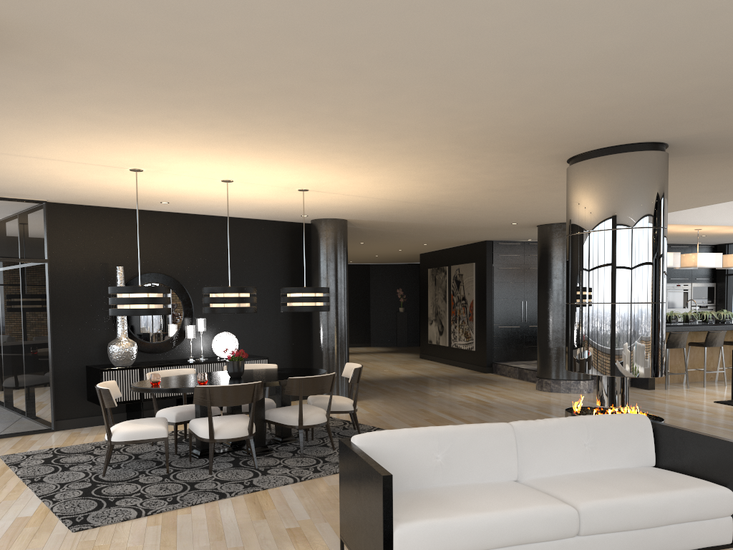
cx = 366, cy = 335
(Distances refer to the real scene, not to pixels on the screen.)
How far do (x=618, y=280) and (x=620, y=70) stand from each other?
2.06 metres

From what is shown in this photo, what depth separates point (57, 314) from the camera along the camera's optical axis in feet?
24.9

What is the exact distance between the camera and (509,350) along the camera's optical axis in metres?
13.2

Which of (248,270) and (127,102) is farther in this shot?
(248,270)

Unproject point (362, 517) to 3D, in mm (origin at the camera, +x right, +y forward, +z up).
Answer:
(-20, 3151, -906)

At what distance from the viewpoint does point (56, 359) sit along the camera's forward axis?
299 inches

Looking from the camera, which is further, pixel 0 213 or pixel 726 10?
pixel 0 213

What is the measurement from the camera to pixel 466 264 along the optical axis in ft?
45.1

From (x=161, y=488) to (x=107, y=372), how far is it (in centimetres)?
273

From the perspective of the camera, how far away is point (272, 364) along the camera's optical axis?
7.35m

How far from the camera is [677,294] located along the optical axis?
1430 centimetres

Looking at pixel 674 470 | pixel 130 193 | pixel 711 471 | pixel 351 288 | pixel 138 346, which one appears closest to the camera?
pixel 711 471

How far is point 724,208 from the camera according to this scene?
422 inches

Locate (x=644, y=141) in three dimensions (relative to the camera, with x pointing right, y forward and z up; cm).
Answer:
(215, 489, 150)

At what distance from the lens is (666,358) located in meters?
10.5

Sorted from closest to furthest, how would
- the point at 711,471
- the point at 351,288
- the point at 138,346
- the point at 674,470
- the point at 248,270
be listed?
the point at 711,471
the point at 674,470
the point at 138,346
the point at 248,270
the point at 351,288

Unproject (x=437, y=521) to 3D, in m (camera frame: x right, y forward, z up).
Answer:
(0.32, 2.91, -0.86)

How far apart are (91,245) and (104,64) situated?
5056mm

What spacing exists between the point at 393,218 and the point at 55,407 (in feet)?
17.1

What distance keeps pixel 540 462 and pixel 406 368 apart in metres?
10.5

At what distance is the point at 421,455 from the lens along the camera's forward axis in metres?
3.50

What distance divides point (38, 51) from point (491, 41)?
7.08 feet

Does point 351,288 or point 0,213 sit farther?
point 351,288
